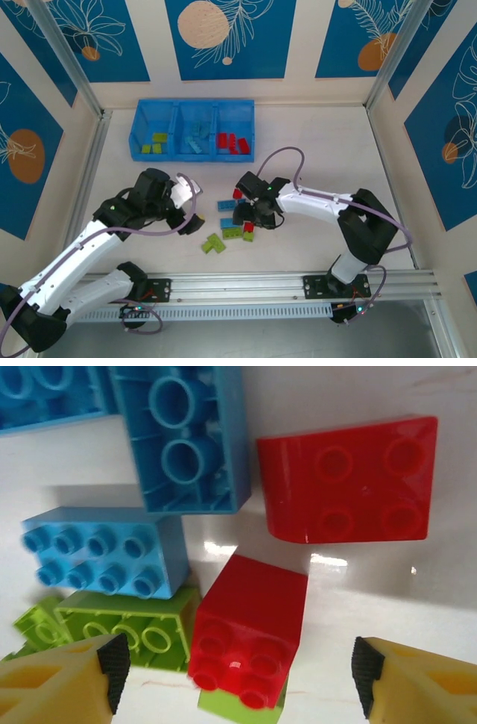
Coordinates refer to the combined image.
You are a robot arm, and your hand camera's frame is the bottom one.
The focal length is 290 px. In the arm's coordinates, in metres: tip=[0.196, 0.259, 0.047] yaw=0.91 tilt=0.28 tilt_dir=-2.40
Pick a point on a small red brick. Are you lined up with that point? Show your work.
Small red brick: at (250, 628)
Where the gripper would land: (240, 650)
Offset right in the image: about 0.004 m
Offset up in the image: about 0.012 m
Image right, in the arm's axes = (cos(yaw), sin(yaw)) = (cos(0.91), sin(0.91)) = (0.614, 0.790)
Image up, in the arm's axes = (-sin(yaw), cos(yaw)) = (-0.790, 0.614)
Move = offset right * image right + offset up * image up = 0.004 * (0.614, 0.790) + 0.012 * (-0.790, 0.614) = (-0.007, 0.011) m
Goal = tip + move = (0.196, 0.259) + (-0.007, 0.011) = (0.189, 0.270) m
Length of the move = sqrt((-0.007)^2 + 0.011^2) = 0.013 m
Lined up (within 0.02 m)? 0.013 < 0.02, so yes
